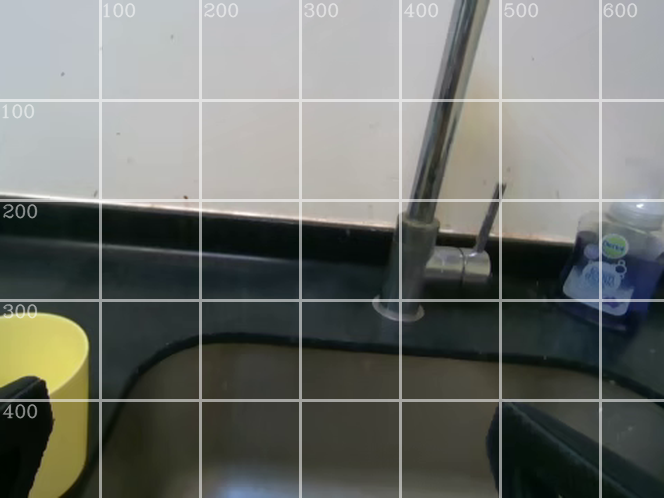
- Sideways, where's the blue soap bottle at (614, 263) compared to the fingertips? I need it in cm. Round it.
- 30 centimeters right.
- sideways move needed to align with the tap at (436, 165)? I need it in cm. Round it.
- 13 centimeters right.
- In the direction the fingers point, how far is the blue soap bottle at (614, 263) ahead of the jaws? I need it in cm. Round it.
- Around 28 centimeters.
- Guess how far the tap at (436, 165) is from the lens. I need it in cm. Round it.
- Around 36 centimeters.
